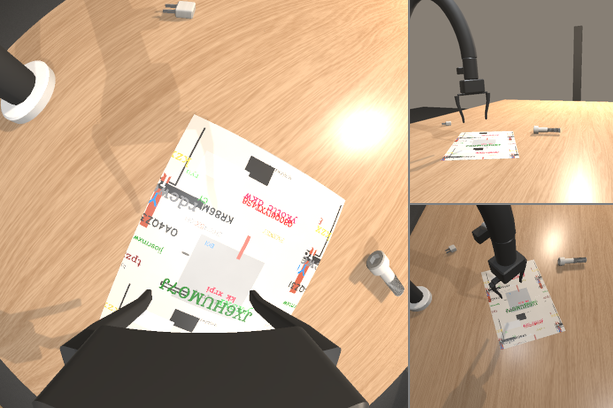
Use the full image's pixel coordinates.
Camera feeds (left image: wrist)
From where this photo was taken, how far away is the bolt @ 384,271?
about 21.6 centimeters

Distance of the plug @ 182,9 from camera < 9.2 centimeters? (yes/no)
no

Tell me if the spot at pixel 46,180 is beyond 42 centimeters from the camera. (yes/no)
no

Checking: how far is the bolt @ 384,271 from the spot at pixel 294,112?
about 23.7 centimeters

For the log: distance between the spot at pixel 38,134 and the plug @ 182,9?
about 24.3 centimeters

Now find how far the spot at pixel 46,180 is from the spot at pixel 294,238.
about 29.8 centimeters

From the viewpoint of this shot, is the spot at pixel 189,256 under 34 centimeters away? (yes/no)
yes

